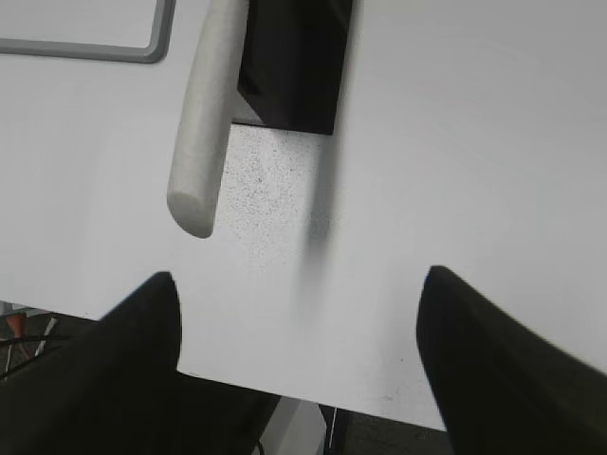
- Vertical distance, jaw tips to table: 21 centimetres
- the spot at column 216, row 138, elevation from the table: 14 centimetres
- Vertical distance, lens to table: 33 centimetres
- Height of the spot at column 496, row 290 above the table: 0 centimetres
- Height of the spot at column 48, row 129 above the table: 0 centimetres
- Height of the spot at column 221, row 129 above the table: 14 centimetres
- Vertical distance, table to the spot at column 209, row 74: 15 centimetres
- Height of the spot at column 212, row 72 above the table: 14 centimetres
